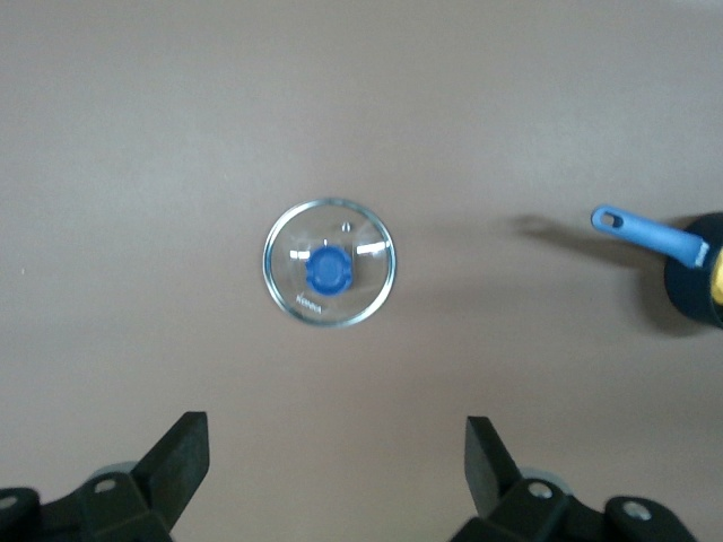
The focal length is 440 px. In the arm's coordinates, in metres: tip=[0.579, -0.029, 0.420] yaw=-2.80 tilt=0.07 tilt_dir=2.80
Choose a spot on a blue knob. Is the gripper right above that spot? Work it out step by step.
Blue knob: pixel (330, 262)
Where the gripper would land: (339, 287)
Gap right in the image ≈ -0.010 m
Gap up in the image ≈ 0.031 m
Image right, in the arm's axes = (cos(yaw), sin(yaw)) = (cos(-2.80), sin(-2.80)) = (-0.942, -0.335)
Image up, in the arm's axes = (-sin(yaw), cos(yaw)) = (0.335, -0.942)
Move = gap right × image right + gap up × image up = -0.010 × (-0.942, -0.335) + 0.031 × (0.335, -0.942) = (0.020, -0.026) m
Target = tip + move = (0.579, -0.029) + (0.020, -0.026) = (0.599, -0.055) m
Distance to move = √(0.020² + (-0.026)²) = 0.033 m
Lined up (within 0.02 m)? 0.033 ≥ 0.02, so no
